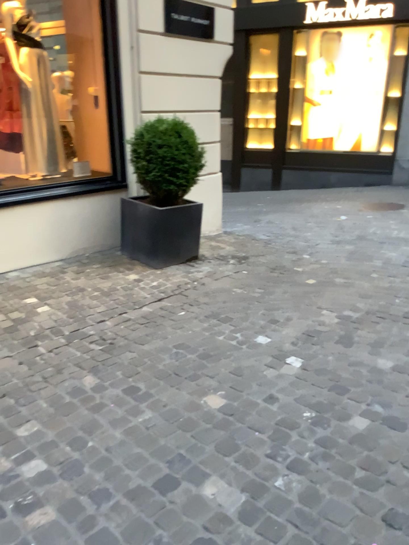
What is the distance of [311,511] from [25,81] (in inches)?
167

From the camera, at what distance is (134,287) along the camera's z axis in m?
3.92

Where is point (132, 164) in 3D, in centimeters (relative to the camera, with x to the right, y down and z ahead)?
(-68, -97, 427)

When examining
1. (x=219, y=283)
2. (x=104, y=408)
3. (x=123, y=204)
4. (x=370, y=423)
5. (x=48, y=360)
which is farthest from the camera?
(x=123, y=204)

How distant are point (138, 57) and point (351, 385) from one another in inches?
149

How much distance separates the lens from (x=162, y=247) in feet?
14.6

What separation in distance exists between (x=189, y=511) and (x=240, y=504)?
7.1 inches

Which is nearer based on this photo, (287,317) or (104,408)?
(104,408)

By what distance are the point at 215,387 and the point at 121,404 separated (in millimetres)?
485

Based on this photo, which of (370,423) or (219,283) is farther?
(219,283)

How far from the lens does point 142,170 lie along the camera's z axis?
4207 mm

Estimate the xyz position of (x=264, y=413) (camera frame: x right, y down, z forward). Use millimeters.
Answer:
(285, 689, 2113)

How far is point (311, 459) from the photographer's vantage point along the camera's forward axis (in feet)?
5.88

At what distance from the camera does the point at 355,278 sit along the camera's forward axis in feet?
13.4

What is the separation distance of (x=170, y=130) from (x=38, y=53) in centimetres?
145

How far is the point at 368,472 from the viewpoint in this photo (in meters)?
1.71

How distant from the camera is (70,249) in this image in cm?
449

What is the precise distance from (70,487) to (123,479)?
20cm

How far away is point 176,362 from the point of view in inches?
103

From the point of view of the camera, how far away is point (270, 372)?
2.48 metres

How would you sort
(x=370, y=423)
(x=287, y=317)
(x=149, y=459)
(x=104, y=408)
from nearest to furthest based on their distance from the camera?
(x=149, y=459) < (x=370, y=423) < (x=104, y=408) < (x=287, y=317)

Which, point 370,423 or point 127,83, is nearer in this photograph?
point 370,423

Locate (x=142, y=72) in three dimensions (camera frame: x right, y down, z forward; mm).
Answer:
(-633, -2020, 4676)
